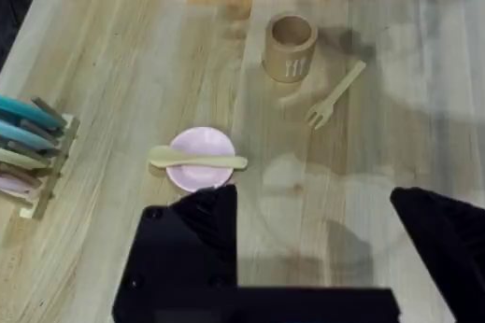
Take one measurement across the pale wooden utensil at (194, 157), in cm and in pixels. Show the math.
Physical size ≈ 10.9 cm
Edges: (148, 157), (246, 158)
Apparent size = sqrt((246 - 148)^2 + (158 - 157)^2) = 98 px
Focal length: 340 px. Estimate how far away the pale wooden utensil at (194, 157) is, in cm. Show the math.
Depth = focal length * physical size / apparent size = 340 * 10.9 / 98 = 37.8 cm
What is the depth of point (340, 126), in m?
0.402
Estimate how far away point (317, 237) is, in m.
0.358
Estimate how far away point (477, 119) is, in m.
0.398
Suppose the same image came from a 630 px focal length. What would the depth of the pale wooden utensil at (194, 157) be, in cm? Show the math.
Depth = focal length * physical size / apparent size = 630 * 10.9 / 98 = 70.1 cm
